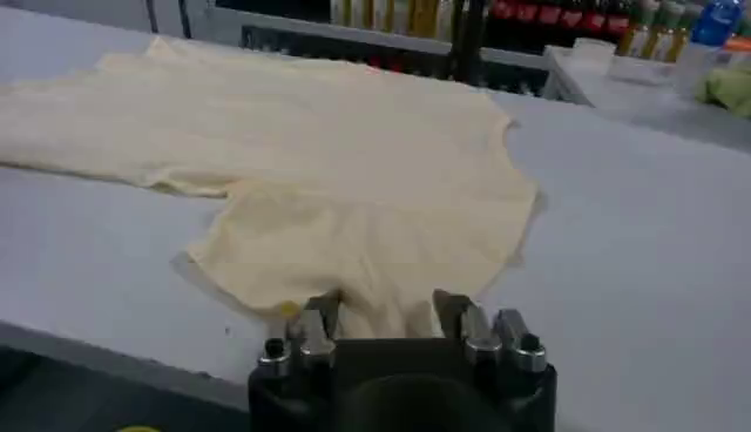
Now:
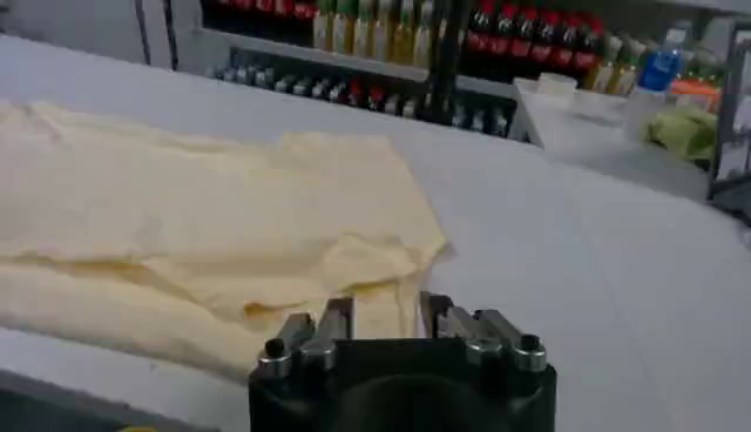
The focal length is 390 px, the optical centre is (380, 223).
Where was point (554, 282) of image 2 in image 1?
[645, 238]
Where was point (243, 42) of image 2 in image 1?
[259, 20]
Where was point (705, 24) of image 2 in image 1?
out of view
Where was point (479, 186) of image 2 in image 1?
[537, 143]
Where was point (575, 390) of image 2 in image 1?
[705, 353]
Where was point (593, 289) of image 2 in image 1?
[690, 245]
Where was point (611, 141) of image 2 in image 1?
[663, 102]
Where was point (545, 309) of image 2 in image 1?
[643, 266]
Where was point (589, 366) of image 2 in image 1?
[713, 327]
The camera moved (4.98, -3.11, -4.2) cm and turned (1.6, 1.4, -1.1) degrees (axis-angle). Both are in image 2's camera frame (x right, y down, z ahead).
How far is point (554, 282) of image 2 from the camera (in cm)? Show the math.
Same point in image 1: (645, 238)
Lens distortion: small
With the camera's turn undone = (645, 238) rotated by (-1.6, -1.4, 1.1) degrees = (631, 254)
Parallax in x = 631 - 554 = 77 px
Pixels from centre = 631 - 380 = 251 px
Depth = (focal length * move right - pixels from centre * move ahead) / parallax = (390 * 4.98 - 251 * (-4.2)) / 77 = (1942.2 - (-1054.2)) / 77 = 2996.4 / 77 = 38.9 cm
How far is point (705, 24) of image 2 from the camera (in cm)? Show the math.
Same point in image 1: out of view, so can't triangulate
Estimated depth ~ 142.5 cm
